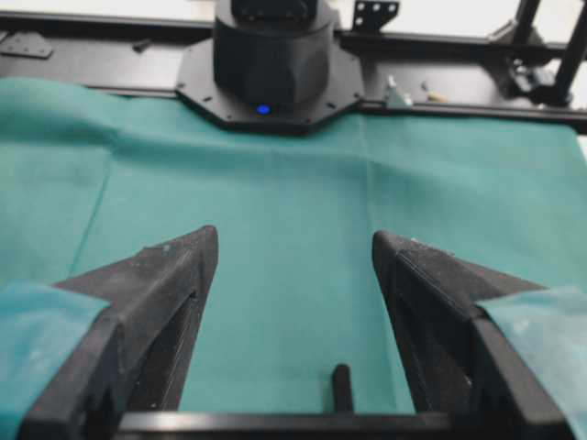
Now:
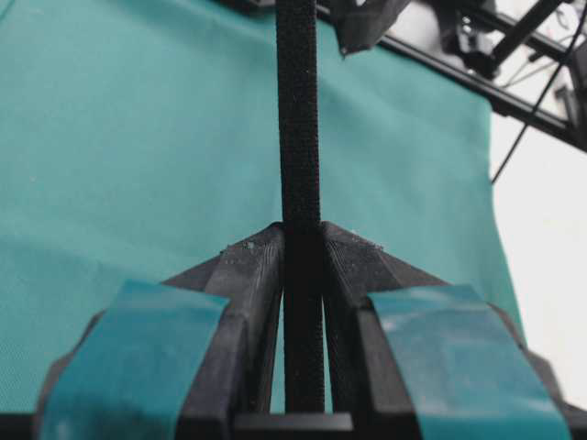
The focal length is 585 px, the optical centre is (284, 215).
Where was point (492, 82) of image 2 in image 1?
[568, 108]
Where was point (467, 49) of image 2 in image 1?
[528, 87]
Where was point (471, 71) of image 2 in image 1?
[542, 106]
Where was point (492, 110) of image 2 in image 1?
[578, 134]
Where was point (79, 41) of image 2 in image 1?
[161, 212]
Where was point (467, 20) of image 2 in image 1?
[518, 62]
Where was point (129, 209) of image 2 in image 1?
[246, 351]
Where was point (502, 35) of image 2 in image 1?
[559, 61]
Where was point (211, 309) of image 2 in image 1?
on the gripper
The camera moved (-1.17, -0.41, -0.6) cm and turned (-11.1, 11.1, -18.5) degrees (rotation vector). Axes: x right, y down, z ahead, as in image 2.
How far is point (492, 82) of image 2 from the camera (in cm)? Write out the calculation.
Same point in image 1: (568, 108)
Lens distortion: small
Corrected for the turn = (568, 108) rotated by (11.1, -11.1, 18.5) degrees = (484, 77)
Parallax in x = 484 − 492 = -8 px, too small to triangulate
Depth by eye ≈ 65.5 cm
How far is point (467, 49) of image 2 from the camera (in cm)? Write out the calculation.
Same point in image 1: (528, 87)
Lens distortion: small
Corrected for the turn = (528, 87) rotated by (11.1, -11.1, 18.5) degrees = (458, 43)
Parallax in x = 458 − 467 = -9 px, too small to triangulate
Depth by eye ≈ 70.0 cm
